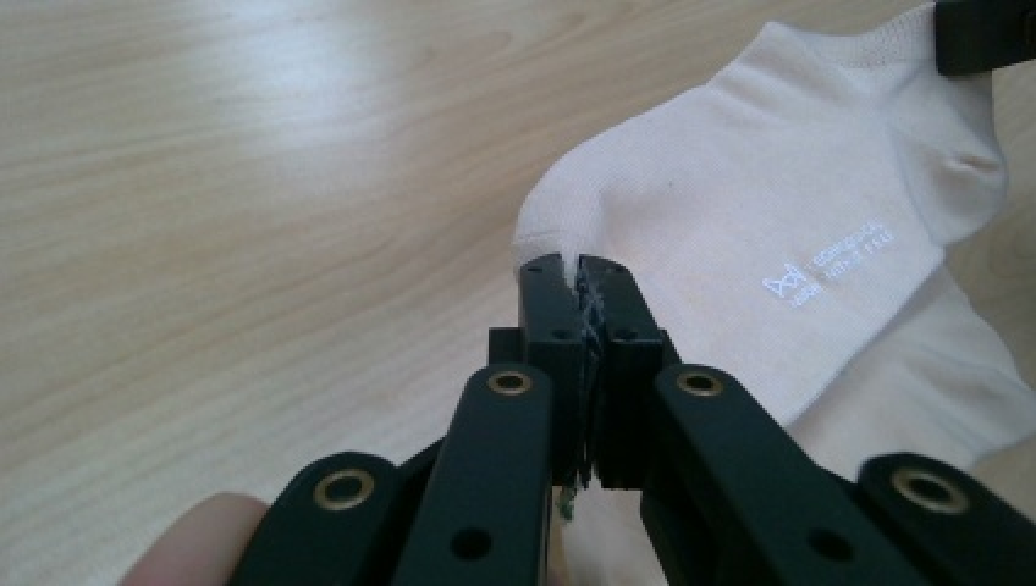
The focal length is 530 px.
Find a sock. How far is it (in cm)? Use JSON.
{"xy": [778, 196], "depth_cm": 13.5}
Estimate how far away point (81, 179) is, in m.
0.183
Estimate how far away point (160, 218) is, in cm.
17.9
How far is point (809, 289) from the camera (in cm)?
11.9
